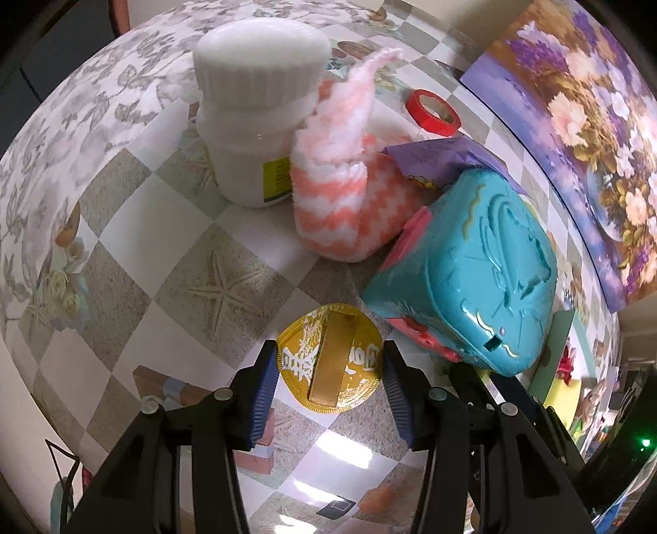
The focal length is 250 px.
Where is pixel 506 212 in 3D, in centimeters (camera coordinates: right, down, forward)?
(7.5, -2.9, 8.4)

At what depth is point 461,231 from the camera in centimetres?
7.9

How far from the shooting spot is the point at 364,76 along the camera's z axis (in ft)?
0.27

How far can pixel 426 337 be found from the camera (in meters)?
0.12

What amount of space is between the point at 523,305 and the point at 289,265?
12.5 cm

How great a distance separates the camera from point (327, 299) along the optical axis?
0.498 feet

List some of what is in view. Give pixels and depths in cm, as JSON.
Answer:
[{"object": "white jar", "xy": [255, 115], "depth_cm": 7.2}, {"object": "gold foil disc", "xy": [331, 362], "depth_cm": 10.7}, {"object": "pink-and-white fuzzy sock", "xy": [349, 206], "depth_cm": 11.8}, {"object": "teal case", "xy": [472, 271], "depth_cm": 7.6}, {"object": "purple packet", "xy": [439, 160], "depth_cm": 11.9}]

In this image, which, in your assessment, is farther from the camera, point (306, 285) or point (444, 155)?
point (306, 285)

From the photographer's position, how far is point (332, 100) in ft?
0.28

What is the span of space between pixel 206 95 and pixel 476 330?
0.421 feet

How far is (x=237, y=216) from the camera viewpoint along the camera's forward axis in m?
0.15

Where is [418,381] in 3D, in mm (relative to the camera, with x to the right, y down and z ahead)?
(34, 37, 85)

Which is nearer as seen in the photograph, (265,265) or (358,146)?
(358,146)

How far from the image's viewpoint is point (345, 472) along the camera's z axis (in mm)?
136

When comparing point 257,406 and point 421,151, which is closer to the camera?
point 257,406

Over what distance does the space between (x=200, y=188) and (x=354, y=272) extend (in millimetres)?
116

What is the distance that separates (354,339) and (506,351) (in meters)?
0.07

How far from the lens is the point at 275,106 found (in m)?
0.07
